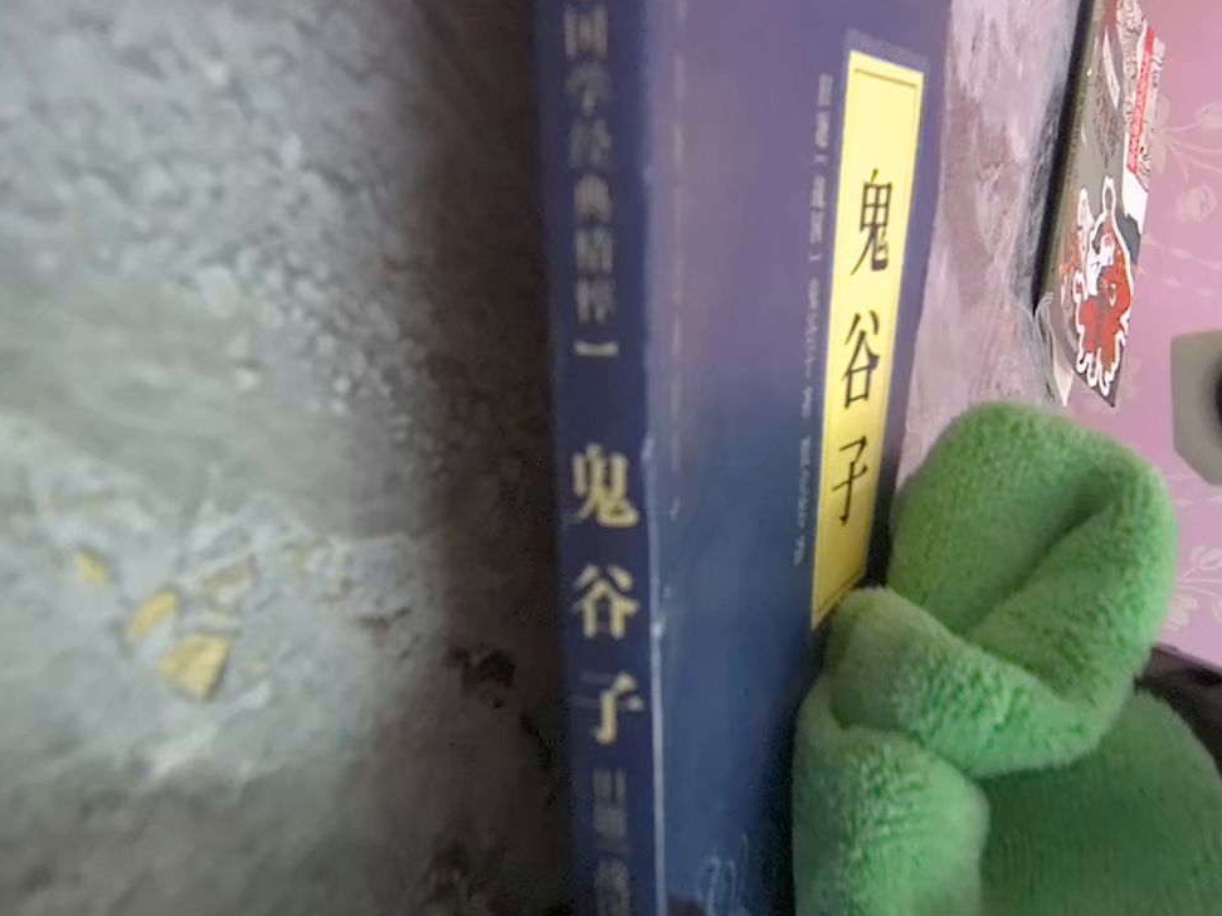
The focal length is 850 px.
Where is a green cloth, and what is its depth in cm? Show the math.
Pixel: (1028, 861)
Endpoints: (793, 792), (1218, 774)
Apparent span = sqrt((1218 - 793)**2 + (792 - 774)**2) = 425 px
Physical span ~ 6.3 cm
Distance from the camera = focal length * physical span / apparent span = 850 * 6.3 / 425 = 12.6 cm
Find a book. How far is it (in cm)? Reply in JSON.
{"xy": [802, 106], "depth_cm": 10.5}
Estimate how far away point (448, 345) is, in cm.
7.9
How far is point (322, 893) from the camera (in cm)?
7.4
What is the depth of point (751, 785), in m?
0.120
